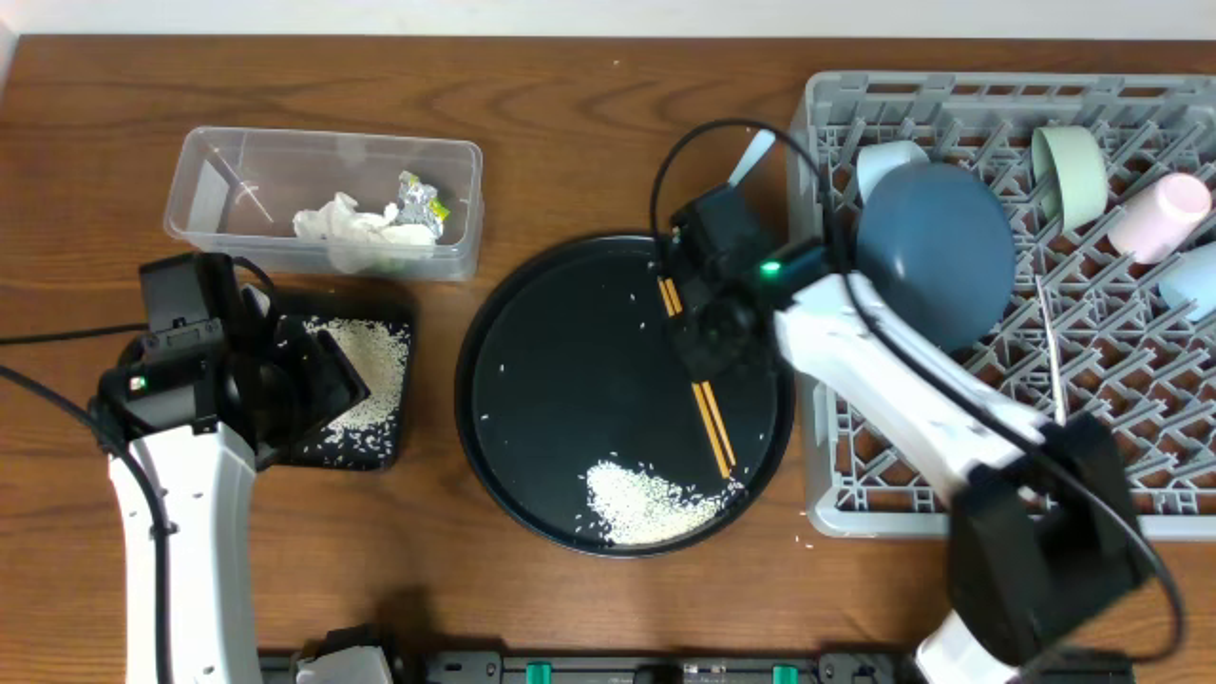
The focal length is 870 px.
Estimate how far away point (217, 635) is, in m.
0.42
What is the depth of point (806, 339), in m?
0.57
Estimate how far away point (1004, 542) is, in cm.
43.5
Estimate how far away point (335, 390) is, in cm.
66.8
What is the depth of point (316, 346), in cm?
67.1
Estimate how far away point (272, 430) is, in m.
0.62
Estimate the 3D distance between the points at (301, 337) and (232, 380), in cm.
17.1
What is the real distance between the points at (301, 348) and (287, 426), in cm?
6.4
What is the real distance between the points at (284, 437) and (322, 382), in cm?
5.2
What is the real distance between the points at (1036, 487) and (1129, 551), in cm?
5.6
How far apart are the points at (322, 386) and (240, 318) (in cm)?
10.0
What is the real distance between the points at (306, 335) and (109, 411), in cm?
19.9
